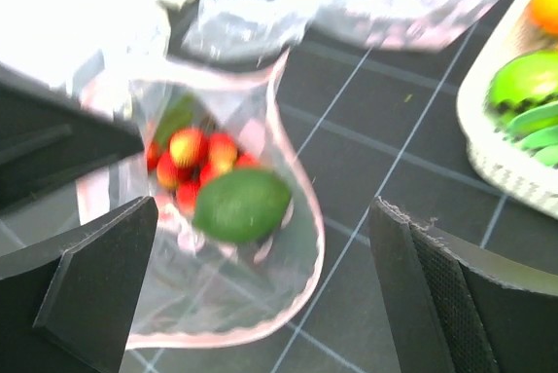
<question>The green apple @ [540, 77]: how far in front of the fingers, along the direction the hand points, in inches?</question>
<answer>I'd say 7.7 in.</answer>
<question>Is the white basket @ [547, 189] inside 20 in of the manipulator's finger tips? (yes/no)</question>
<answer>Yes.</answer>
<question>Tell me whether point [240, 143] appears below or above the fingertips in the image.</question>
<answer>In the image, point [240, 143] is above the fingertips.</answer>
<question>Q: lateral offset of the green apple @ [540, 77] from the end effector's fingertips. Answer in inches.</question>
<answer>Maybe 9.8 in right.</answer>
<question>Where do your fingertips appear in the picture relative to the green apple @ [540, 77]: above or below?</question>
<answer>The fingertips appear below the green apple @ [540, 77] in the picture.</answer>
